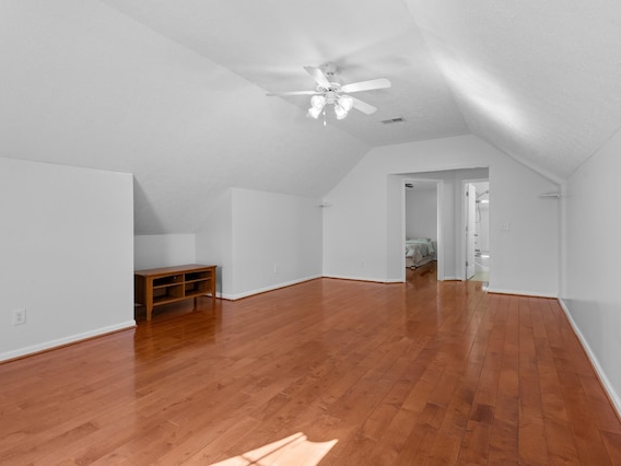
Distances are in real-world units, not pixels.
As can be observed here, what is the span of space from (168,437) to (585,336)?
352 centimetres

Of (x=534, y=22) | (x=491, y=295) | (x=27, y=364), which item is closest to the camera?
(x=534, y=22)

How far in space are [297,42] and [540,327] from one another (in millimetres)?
3862

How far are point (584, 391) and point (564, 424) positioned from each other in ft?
1.91

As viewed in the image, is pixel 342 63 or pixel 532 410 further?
pixel 342 63

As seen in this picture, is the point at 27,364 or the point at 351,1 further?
the point at 27,364

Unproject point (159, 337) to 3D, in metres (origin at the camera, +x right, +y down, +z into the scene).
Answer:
(-1.57, 1.09, 3.68)

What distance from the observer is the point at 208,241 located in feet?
18.4

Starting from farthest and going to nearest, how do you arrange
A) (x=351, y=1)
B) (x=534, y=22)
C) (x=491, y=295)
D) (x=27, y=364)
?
1. (x=491, y=295)
2. (x=27, y=364)
3. (x=351, y=1)
4. (x=534, y=22)

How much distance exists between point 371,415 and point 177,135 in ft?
10.7

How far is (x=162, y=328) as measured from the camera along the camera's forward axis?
400 cm

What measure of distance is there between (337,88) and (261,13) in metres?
0.95

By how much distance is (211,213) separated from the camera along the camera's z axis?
5502mm

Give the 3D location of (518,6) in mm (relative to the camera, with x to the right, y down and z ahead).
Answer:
(840, -914, 1379)

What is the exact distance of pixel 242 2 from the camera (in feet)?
7.79

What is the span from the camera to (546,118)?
2453mm

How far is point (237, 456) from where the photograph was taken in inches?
69.9

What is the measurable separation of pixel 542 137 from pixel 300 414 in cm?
298

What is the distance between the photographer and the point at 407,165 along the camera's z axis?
647 centimetres

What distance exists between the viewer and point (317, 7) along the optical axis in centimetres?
239

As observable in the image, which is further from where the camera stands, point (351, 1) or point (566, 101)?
point (351, 1)

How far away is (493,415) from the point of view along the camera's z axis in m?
2.11

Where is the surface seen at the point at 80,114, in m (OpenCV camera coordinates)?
(-1.94, -1.00, 3.01)
